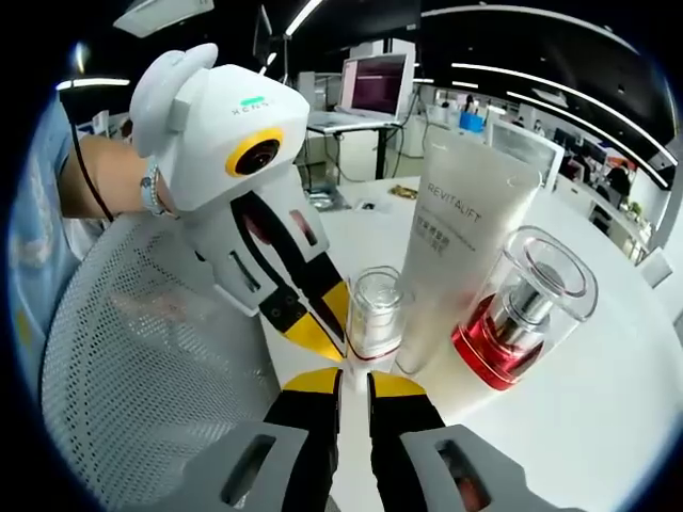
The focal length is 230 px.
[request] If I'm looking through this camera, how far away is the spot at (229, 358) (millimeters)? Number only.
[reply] 182
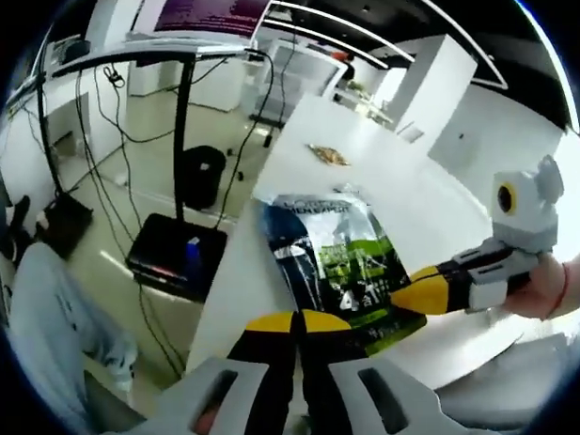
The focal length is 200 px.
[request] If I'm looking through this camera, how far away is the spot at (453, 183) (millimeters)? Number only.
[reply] 829
